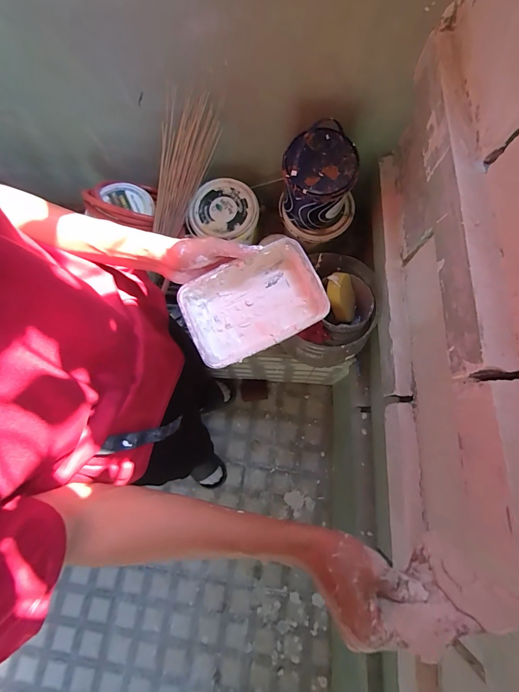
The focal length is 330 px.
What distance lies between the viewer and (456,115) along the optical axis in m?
0.455

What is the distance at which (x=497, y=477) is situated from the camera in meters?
0.364

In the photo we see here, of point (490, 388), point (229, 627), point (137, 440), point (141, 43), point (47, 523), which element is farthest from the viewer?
point (229, 627)

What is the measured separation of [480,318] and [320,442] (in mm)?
1059

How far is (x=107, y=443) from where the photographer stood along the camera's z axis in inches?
16.62

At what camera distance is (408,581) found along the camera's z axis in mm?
355

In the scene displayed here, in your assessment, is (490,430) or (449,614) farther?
(490,430)

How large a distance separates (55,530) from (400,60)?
82.8cm

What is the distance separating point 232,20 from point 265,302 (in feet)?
1.663

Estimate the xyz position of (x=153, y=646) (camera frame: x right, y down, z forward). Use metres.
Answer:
(-0.357, 0.992, 1.253)

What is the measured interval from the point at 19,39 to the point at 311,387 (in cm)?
129.5

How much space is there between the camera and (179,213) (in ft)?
2.536

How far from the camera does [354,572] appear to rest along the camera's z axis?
34.3 centimetres

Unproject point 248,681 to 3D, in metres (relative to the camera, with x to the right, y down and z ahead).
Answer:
(-0.035, 1.056, 1.206)

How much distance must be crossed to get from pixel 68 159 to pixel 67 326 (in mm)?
761

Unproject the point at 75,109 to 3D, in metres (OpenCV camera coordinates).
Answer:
(-0.412, -0.538, 0.693)

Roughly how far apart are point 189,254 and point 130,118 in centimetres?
55.5

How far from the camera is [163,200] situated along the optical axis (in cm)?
72.7

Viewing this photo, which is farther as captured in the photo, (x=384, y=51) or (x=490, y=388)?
(x=384, y=51)

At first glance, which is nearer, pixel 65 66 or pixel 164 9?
pixel 164 9

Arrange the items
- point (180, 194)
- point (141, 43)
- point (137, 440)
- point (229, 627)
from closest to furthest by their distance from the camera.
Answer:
point (137, 440) < point (141, 43) < point (180, 194) < point (229, 627)

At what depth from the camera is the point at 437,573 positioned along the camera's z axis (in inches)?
14.28

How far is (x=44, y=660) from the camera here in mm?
1248
